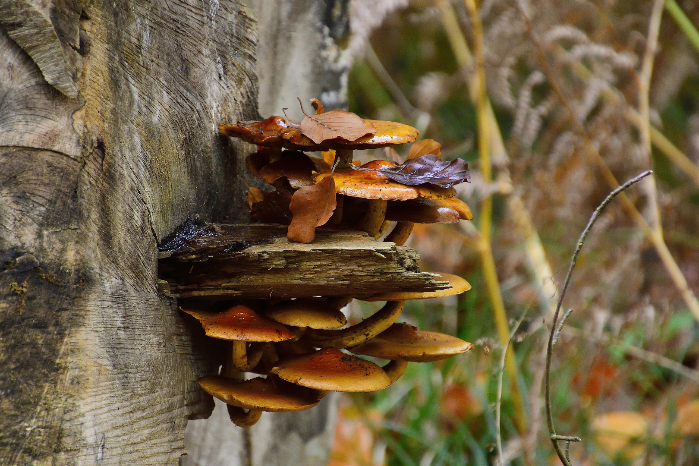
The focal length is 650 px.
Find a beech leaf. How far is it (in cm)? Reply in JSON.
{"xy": [425, 172], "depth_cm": 30.6}
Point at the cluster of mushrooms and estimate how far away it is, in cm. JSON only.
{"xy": [316, 322], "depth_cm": 29.7}
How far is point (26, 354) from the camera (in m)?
0.26
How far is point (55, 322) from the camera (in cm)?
26.4
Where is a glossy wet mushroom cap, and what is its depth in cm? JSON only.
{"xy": [301, 142], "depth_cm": 30.8}
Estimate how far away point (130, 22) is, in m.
0.30
